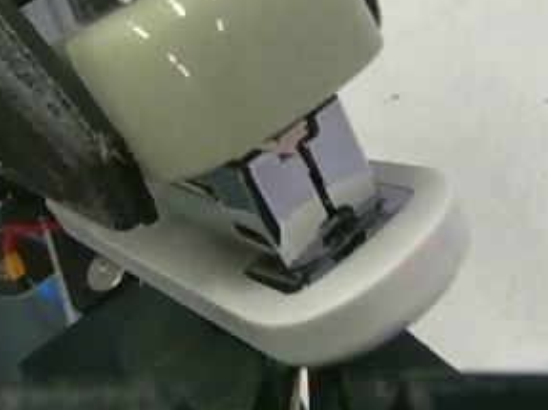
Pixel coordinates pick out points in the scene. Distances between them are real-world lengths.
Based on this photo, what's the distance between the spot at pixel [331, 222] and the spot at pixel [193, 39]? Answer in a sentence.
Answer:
The vector from the spot at pixel [331, 222] to the spot at pixel [193, 39] has a length of 3.2cm.
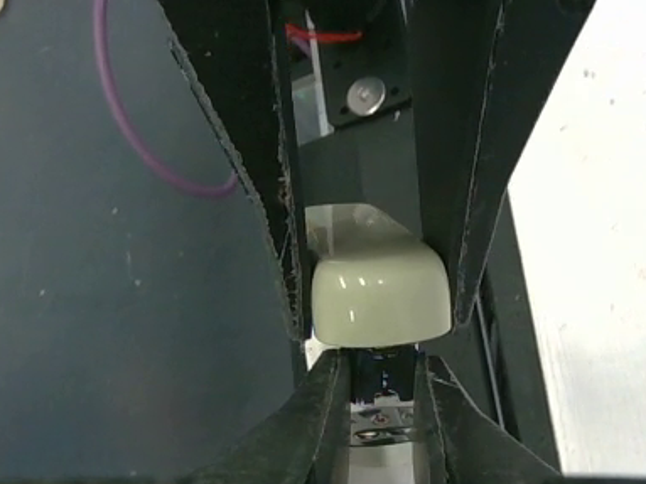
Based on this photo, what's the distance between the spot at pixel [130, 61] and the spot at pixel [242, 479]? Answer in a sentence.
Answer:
The vector from the spot at pixel [130, 61] to the spot at pixel [242, 479] has a length of 60.9cm.
